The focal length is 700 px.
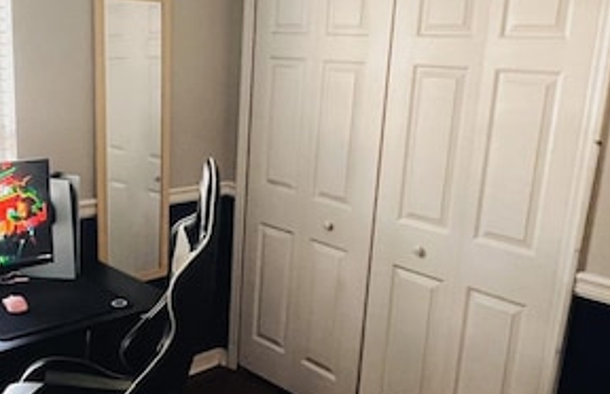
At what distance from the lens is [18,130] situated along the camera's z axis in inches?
100

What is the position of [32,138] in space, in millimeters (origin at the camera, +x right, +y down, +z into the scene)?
(-1040, -223, 2588)

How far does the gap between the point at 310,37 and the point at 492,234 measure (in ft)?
3.66

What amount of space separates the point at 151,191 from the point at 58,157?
1.60 ft

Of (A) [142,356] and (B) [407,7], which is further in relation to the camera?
(B) [407,7]

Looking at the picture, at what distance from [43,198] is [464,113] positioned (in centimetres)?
151

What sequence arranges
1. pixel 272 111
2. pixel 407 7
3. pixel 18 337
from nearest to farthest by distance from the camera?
1. pixel 18 337
2. pixel 407 7
3. pixel 272 111

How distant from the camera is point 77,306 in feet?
7.35

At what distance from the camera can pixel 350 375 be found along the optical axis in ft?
9.84

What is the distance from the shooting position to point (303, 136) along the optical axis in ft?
10.1

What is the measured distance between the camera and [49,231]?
95.9 inches

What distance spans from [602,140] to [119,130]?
1760mm

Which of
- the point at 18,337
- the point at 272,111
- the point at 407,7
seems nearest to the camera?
the point at 18,337

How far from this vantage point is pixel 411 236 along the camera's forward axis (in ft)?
9.00

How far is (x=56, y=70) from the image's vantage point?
2.62m

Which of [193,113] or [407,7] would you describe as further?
[193,113]

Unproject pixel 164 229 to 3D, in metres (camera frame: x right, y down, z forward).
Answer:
(-0.64, 0.15, 3.12)

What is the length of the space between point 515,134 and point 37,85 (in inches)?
67.3

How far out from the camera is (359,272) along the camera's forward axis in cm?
294

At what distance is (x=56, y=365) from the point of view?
2.10m

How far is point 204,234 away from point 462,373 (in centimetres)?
130

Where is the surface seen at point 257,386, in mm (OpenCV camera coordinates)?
(-236, 927, 3339)
